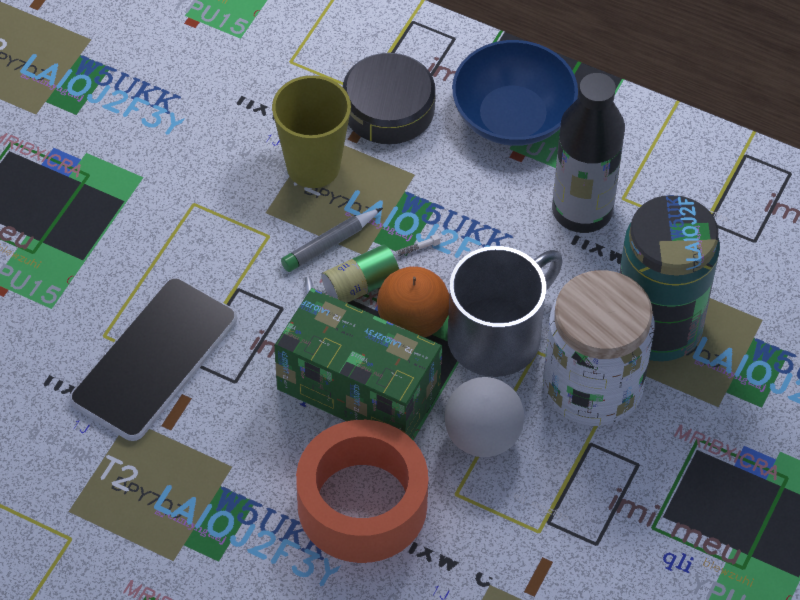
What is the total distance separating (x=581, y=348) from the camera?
200.9cm

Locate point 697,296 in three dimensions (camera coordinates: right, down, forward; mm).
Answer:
(247, -3, 2059)

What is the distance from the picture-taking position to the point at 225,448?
6.852 feet

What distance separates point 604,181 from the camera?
215.1 cm

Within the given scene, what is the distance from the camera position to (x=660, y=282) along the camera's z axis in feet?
6.668

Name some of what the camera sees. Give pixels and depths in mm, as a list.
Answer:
- can (390, 98): 2248 mm
- mug (498, 308): 2163 mm

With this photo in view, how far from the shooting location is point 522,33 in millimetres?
3520

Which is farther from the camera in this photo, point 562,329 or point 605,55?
point 605,55

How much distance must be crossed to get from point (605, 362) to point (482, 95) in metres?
0.373

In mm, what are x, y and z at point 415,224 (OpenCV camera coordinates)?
(14, -67, 2215)

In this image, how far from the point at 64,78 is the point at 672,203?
0.606 m

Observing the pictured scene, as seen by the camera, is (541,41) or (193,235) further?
(541,41)

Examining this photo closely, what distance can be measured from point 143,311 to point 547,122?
41.5cm

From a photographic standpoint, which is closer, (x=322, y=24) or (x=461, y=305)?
(x=461, y=305)

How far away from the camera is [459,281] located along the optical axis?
6.939ft

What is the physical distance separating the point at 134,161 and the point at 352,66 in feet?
0.714

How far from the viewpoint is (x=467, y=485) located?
2071 millimetres

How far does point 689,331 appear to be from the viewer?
2104mm
